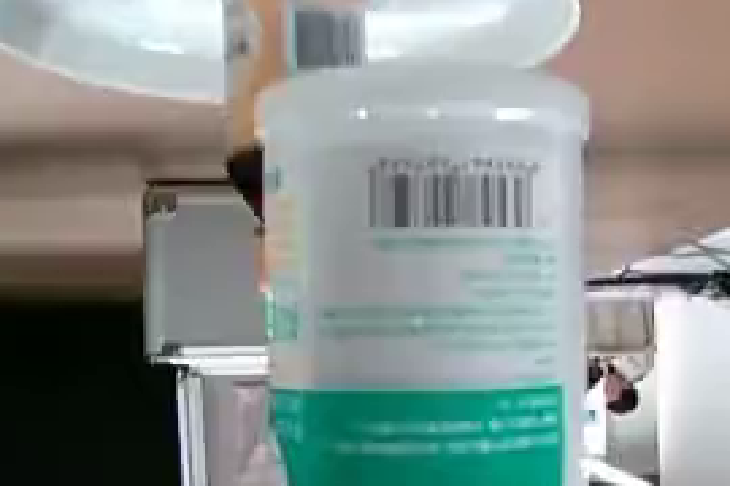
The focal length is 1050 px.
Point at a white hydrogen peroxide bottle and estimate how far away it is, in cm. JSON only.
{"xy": [423, 182], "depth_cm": 12.4}
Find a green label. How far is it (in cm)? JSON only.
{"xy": [379, 449], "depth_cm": 12.5}
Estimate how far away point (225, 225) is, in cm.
69.9
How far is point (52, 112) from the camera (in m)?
0.505
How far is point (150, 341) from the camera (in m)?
0.692
